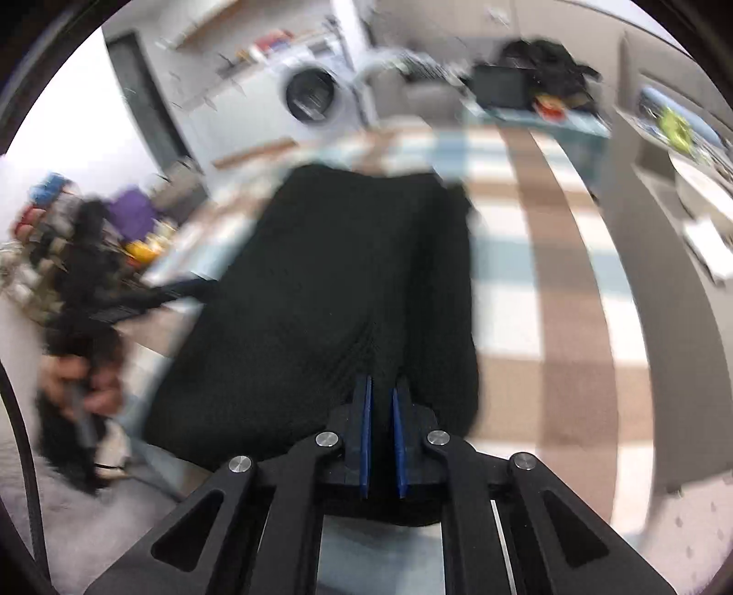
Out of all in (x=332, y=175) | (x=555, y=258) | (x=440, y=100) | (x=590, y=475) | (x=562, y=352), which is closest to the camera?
(x=590, y=475)

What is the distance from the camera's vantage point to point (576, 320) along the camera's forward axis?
18.9 centimetres

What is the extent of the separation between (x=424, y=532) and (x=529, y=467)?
110 millimetres

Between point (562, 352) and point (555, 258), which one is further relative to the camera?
point (555, 258)

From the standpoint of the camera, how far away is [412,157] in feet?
1.356

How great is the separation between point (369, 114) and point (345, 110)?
7.41 inches

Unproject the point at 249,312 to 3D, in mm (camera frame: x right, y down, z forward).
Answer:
(-105, -2, 214)

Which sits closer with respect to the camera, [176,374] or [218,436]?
[218,436]

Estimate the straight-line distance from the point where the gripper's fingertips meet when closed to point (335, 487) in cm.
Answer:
6.7

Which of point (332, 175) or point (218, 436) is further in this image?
point (332, 175)

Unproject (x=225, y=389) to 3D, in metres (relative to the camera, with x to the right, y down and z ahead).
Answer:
(-0.109, 0.054, 0.176)

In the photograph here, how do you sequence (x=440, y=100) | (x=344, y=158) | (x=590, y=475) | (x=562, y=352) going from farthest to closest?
(x=440, y=100) → (x=344, y=158) → (x=562, y=352) → (x=590, y=475)

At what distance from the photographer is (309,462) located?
67mm

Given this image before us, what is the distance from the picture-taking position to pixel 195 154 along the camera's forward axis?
7.431 feet

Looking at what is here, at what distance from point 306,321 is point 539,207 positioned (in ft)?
0.955

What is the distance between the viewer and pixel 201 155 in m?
2.347

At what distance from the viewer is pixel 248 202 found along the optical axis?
447mm

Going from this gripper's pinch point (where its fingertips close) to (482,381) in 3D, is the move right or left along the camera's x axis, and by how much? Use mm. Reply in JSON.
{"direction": "right", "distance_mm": 71}

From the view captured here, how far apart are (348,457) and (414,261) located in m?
0.155

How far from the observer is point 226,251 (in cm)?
36.5

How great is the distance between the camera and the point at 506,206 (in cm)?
28.7

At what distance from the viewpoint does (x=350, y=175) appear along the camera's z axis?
0.304 meters

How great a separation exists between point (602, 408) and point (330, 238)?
0.863 feet

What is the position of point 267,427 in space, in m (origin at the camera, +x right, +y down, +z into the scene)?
(-0.067, 0.069, 0.154)

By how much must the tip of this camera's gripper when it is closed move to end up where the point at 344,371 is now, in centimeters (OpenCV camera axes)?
(-2.1, -0.3, 3.5)

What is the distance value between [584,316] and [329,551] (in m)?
0.259

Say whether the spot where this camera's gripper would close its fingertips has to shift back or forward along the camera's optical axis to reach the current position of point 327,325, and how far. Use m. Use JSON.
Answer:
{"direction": "forward", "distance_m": 0.057}
